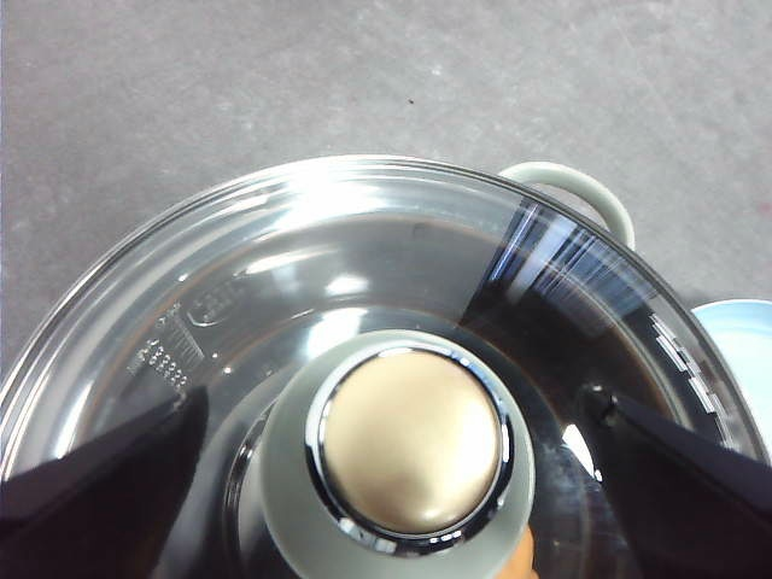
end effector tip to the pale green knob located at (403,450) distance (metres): 0.015
